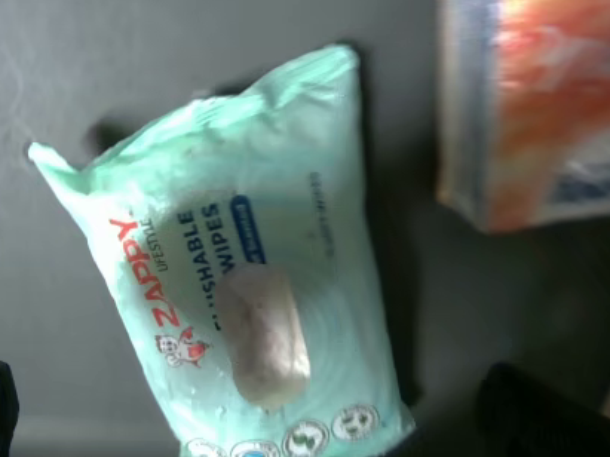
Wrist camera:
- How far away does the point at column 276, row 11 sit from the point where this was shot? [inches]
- About 4.7 in.
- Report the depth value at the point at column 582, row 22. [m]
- About 0.108 m.
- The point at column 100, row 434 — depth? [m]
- About 0.164 m.
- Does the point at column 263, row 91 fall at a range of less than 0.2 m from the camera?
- Yes.
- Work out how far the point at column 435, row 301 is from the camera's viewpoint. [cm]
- About 15.9 cm.
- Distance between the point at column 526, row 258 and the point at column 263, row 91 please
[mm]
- About 97 mm.
